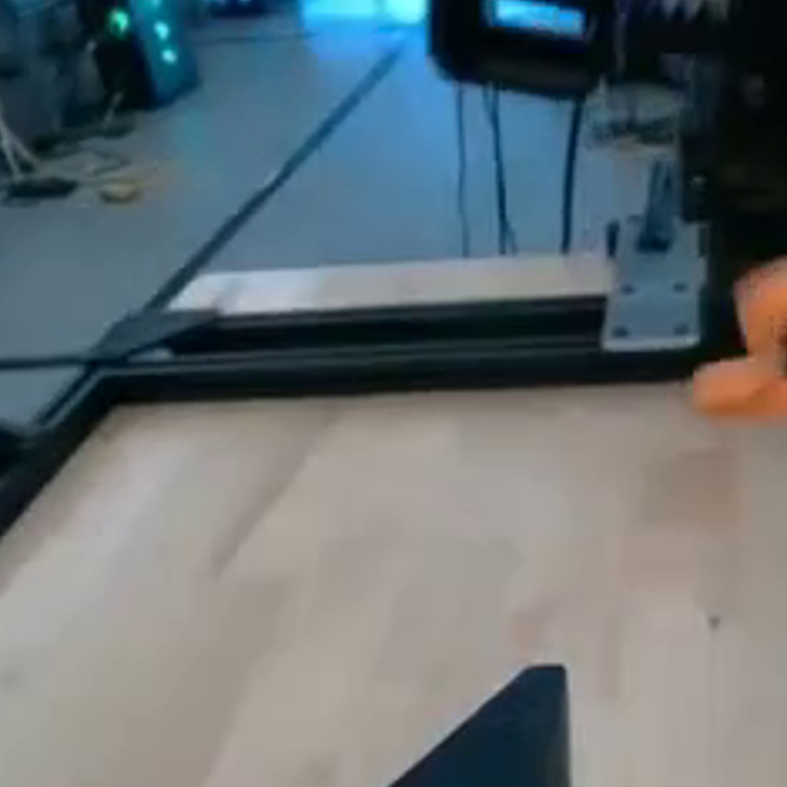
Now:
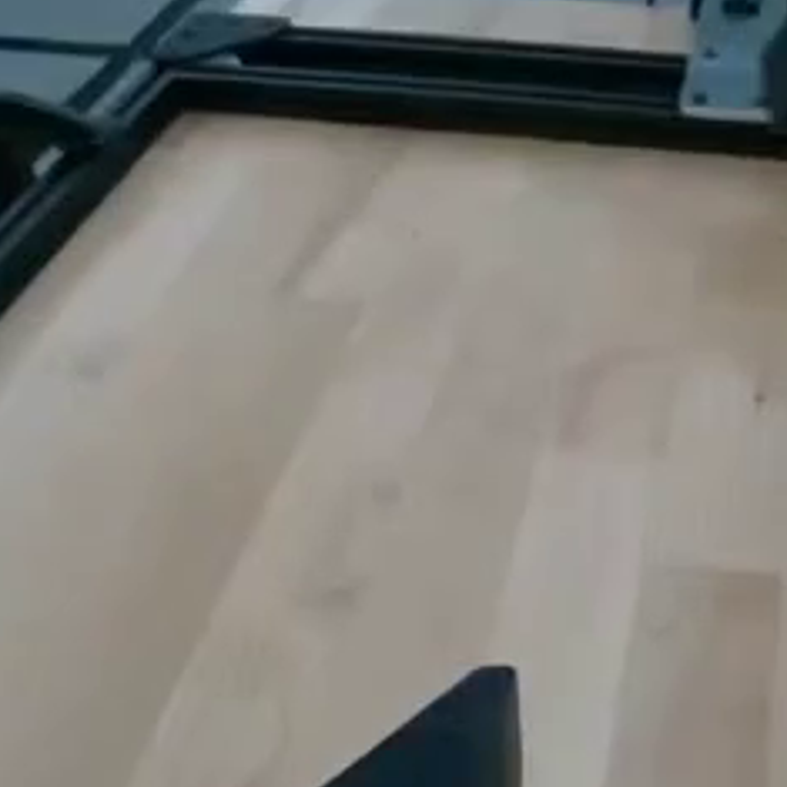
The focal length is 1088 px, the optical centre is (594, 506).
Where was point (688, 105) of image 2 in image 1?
[609, 340]
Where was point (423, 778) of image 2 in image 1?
on the gripper
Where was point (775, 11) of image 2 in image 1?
[686, 242]
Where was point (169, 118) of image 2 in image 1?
[99, 415]
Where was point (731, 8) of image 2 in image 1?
[645, 245]
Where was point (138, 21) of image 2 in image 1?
[107, 329]
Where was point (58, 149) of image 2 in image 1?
out of view
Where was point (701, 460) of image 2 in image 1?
[660, 698]
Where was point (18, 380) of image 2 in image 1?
out of view
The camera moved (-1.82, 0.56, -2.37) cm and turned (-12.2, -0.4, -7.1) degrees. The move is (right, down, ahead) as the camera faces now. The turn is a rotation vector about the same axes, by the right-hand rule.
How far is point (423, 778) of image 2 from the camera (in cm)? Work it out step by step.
In image 1: it moves with the camera, so can't triangulate
Depth by eye ≈ 7.9 cm
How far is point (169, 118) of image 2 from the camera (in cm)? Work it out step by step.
In image 1: (99, 415)
Lens distortion: small
Without the rotation = (99, 415) rotated by (12.2, 0.4, 7.1) degrees = (115, 111)
Disparity in x = 115 - 169 = -54 px
Pixels from centre = 115 - 594 = -479 px
Depth = (focal length · move right - pixels from centre · move ahead) / disparity = (1088 · (-1.82) - (-479) · (-2.37)) / (-54) = (-1980.16 - 1135.23) / (-54) = -3115.39 / (-54) = 57.7 cm
